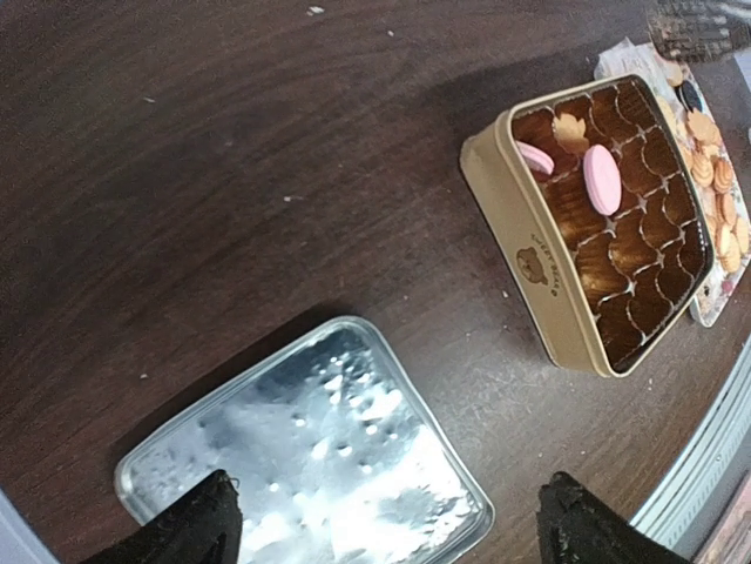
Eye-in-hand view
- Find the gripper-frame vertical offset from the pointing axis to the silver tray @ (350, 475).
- down: 4.1 inches
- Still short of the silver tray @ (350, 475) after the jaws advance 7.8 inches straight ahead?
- no
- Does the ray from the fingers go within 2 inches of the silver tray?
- no
